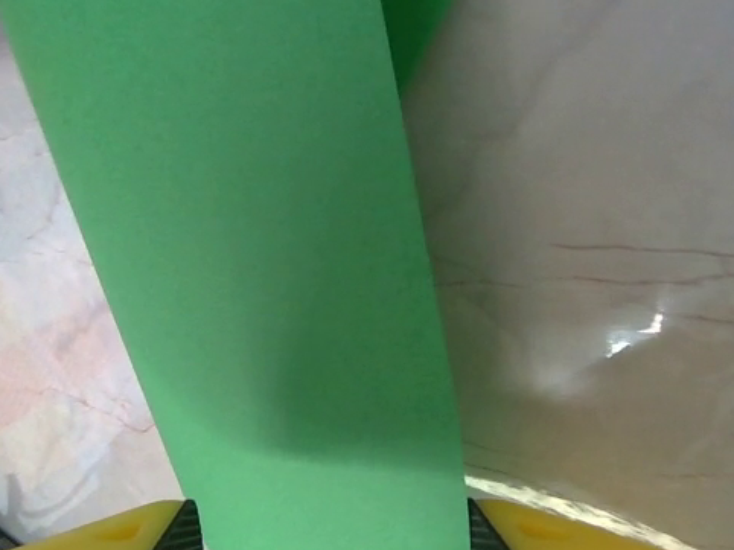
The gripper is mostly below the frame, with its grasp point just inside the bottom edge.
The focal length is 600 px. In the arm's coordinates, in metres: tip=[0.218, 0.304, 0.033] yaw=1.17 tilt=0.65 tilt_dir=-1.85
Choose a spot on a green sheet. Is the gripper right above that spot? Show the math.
Green sheet: pixel (209, 73)
Going straight down, the gripper lands at: (402, 446)
Offset right in the picture ~ -0.035 m
Offset up in the picture ~ 0.061 m
Picture right, in the arm's axes = (cos(yaw), sin(yaw)) = (cos(1.17), sin(1.17)) = (0.390, 0.921)
Picture up, in the arm's axes = (-sin(yaw), cos(yaw)) = (-0.921, 0.390)
Move = offset right * picture right + offset up * picture up = -0.035 * (0.390, 0.921) + 0.061 * (-0.921, 0.390) = (-0.070, -0.008) m
Target = tip + move = (0.218, 0.304) + (-0.070, -0.008) = (0.148, 0.296) m
Length of the move = sqrt((-0.070)**2 + (-0.008)**2) = 0.070 m
Lined up (within 0.02 m)? 0.070 >= 0.02, so no
